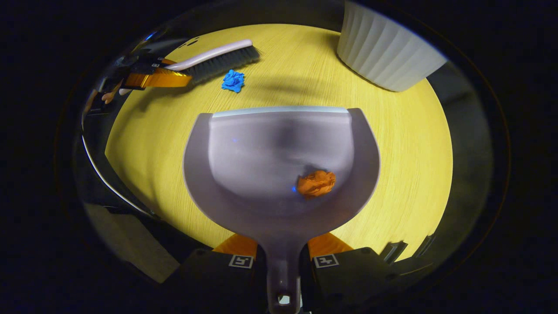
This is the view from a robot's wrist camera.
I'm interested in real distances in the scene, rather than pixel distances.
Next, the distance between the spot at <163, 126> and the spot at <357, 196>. About 13.5 in.
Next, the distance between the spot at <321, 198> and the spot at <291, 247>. About 2.8 in.
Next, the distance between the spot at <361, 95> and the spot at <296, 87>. About 4.3 in.
